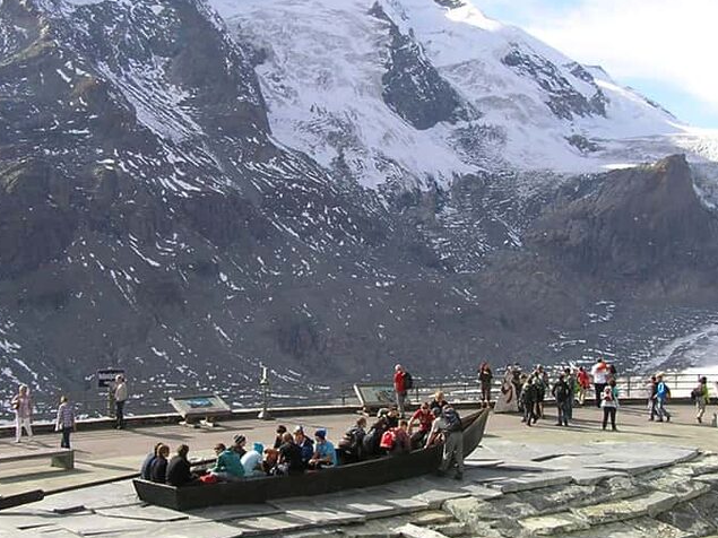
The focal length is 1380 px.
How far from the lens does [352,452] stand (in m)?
25.8

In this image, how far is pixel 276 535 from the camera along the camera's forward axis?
851 inches

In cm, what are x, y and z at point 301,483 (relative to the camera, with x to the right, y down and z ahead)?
(-100, 373, 2405)

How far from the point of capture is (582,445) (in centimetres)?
3257

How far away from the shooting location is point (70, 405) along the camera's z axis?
3363 centimetres

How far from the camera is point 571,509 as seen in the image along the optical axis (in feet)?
84.9

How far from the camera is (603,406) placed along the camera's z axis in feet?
128

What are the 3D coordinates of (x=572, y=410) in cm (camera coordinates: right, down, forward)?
(680, 451, 4396)

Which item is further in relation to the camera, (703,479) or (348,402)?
(348,402)

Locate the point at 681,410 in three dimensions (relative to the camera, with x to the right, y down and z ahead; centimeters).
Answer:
(1104, 486, 4736)

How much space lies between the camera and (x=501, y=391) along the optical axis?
43.9 metres

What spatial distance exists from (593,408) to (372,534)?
25.0 metres

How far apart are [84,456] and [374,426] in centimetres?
855

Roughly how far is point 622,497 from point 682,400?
2540 cm

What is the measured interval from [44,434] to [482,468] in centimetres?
1439

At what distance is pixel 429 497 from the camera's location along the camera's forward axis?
2476cm

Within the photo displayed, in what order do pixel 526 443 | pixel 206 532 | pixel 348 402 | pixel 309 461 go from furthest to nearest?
1. pixel 348 402
2. pixel 526 443
3. pixel 309 461
4. pixel 206 532

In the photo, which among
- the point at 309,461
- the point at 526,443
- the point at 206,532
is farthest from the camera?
the point at 526,443

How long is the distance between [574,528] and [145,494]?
25.3 ft

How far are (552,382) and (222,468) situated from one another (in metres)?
35.7

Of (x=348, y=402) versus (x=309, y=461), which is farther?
(x=348, y=402)

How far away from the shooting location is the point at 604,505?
86.5 ft
